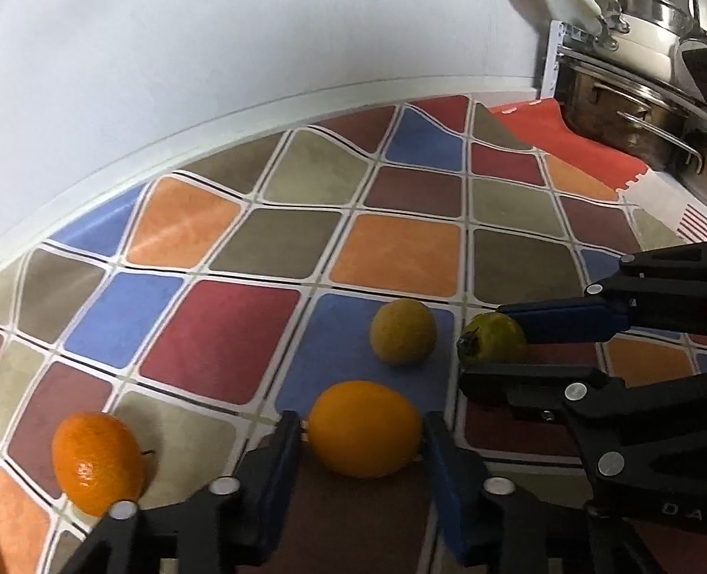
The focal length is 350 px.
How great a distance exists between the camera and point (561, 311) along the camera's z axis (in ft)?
0.386

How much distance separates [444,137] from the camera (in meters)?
0.312

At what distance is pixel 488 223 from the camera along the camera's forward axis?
0.721 ft

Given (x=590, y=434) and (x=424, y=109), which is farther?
(x=424, y=109)

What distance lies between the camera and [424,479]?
0.108m

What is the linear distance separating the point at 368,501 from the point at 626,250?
243mm

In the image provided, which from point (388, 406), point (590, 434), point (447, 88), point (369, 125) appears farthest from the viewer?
point (447, 88)

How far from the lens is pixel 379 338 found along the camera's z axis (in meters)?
0.133

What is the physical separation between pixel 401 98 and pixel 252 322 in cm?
27.4

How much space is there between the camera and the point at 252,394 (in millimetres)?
137

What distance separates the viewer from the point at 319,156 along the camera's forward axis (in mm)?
263

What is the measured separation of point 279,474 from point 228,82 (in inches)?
10.56

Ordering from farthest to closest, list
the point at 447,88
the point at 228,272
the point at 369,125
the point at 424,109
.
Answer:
the point at 447,88 → the point at 424,109 → the point at 369,125 → the point at 228,272

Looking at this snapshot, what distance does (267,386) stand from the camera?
0.458 ft

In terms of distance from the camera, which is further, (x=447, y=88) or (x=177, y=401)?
(x=447, y=88)

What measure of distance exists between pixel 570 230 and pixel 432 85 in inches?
8.97

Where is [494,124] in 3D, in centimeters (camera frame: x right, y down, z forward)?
(15.0, -18.1, 33.4)

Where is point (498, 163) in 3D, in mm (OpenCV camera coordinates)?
(131, -117, 291)

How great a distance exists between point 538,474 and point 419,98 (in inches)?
13.48

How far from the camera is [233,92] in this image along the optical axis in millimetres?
237

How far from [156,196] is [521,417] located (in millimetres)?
246

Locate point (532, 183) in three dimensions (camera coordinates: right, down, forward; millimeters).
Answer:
(151, -93, 266)
